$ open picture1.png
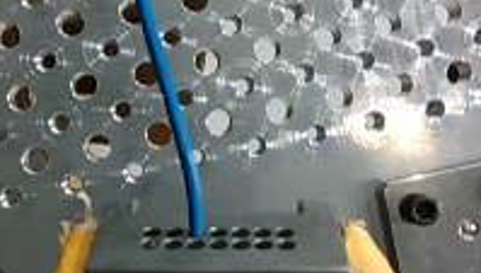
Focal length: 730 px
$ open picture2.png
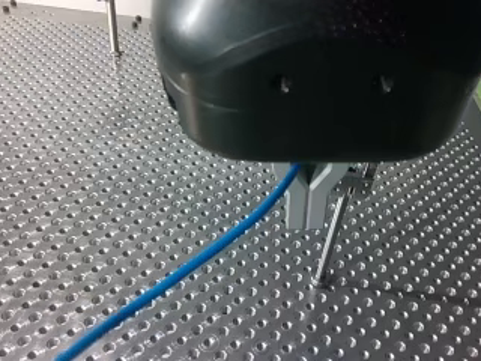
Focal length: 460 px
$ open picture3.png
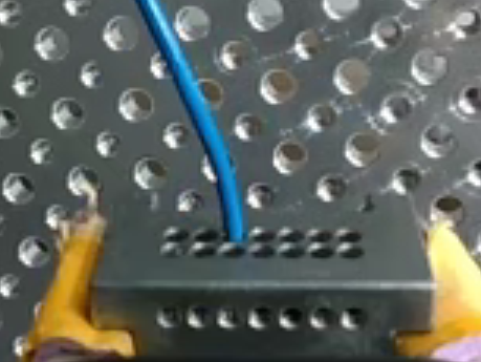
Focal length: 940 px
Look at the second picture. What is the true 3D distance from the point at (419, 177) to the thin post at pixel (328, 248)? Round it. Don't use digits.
twenty-two centimetres

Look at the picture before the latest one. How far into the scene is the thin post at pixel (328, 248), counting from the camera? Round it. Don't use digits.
thirty-seven centimetres

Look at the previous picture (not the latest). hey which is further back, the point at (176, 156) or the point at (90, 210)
the point at (176, 156)

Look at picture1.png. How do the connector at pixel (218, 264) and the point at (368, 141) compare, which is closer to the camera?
the connector at pixel (218, 264)

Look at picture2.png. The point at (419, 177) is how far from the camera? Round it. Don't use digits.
fifty-three centimetres

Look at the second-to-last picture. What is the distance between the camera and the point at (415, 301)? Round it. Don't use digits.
thirty-nine centimetres

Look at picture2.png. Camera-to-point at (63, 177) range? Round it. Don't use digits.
forty-eight centimetres

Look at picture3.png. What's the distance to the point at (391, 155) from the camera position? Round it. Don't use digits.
twenty-five centimetres

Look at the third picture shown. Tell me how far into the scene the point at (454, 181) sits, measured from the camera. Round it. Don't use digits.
twenty-five centimetres

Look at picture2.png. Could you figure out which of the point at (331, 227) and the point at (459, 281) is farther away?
the point at (459, 281)

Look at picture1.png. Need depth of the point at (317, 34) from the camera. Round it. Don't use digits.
twenty-four centimetres

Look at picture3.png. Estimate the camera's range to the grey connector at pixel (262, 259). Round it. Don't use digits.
twelve centimetres

